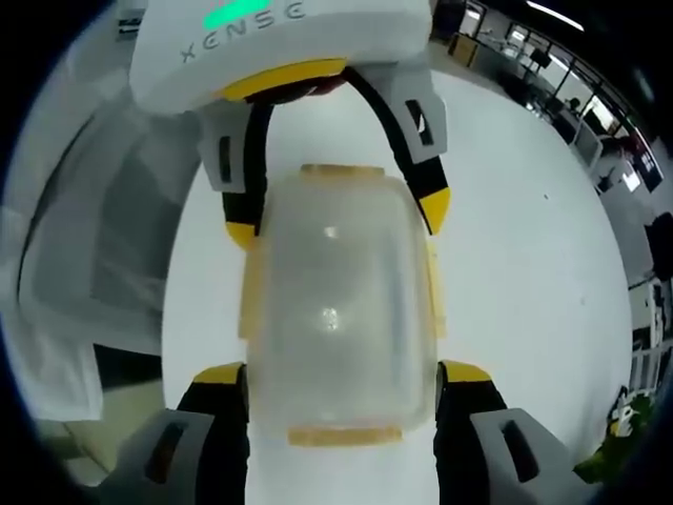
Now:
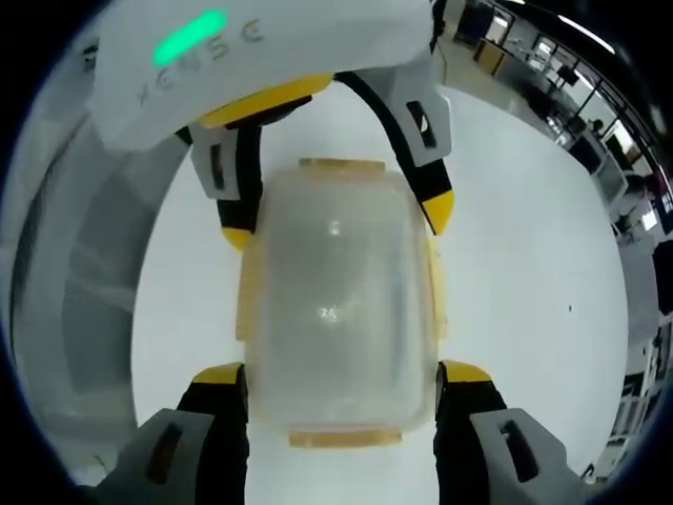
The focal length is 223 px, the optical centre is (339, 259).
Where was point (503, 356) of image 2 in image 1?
[496, 206]
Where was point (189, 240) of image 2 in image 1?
hidden
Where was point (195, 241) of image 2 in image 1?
hidden
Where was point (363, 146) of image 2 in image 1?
hidden
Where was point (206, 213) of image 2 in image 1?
hidden
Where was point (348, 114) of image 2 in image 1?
hidden
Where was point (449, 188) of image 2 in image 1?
on the gripper
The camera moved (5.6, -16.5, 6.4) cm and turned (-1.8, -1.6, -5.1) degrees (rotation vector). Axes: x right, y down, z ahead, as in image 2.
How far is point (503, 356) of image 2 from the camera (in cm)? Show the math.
In image 1: (496, 206)
Lens distortion: too large to triangulate
Depth: about 17.5 cm
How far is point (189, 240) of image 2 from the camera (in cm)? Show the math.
In image 1: hidden, so can't triangulate
Depth: about 19.7 cm
